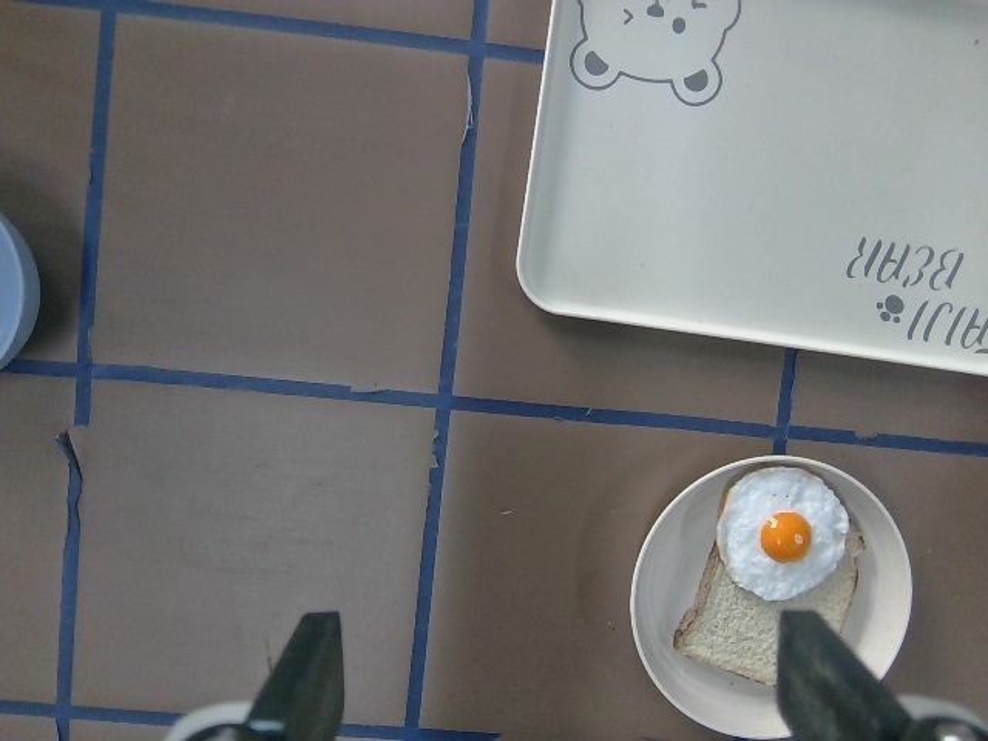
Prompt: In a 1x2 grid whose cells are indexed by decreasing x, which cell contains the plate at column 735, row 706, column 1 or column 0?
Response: Column 0.

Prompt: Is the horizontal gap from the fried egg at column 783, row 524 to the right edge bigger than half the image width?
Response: No.

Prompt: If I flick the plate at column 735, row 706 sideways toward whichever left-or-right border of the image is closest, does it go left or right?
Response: Right.

